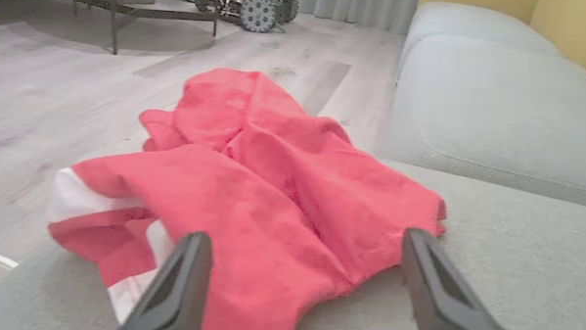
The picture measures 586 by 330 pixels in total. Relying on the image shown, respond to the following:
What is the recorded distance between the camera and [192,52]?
2247 millimetres

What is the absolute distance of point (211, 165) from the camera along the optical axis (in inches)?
10.49

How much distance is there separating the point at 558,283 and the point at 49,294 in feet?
1.17

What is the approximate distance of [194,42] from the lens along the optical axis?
2420 millimetres

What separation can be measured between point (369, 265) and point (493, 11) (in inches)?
107.06

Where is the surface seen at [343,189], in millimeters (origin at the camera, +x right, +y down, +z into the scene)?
(33, 16, 308)

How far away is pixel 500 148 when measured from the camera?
2.298 ft

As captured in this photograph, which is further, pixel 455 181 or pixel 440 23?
pixel 440 23

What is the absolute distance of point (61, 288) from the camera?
30.2 centimetres

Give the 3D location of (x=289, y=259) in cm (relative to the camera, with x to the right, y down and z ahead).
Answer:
(-0.2, 5.5, 27.1)

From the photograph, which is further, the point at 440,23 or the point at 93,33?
the point at 93,33

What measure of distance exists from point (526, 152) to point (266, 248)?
1.870 feet

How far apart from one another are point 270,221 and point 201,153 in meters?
0.06

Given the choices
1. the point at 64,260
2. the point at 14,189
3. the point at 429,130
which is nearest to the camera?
the point at 64,260

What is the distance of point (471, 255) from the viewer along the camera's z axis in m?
0.37

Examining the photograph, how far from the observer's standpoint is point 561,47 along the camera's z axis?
194.4cm

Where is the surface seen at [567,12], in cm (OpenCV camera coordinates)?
(114.0, -63.3, 199.2)

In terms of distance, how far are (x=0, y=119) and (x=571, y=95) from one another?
4.663 ft

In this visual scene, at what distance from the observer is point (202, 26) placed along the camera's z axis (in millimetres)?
2776

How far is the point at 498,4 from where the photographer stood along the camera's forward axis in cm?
264.3

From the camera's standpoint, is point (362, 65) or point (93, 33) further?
point (362, 65)

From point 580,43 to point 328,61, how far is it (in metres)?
1.16

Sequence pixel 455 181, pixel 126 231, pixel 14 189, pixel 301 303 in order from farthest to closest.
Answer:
pixel 14 189 > pixel 455 181 > pixel 126 231 > pixel 301 303
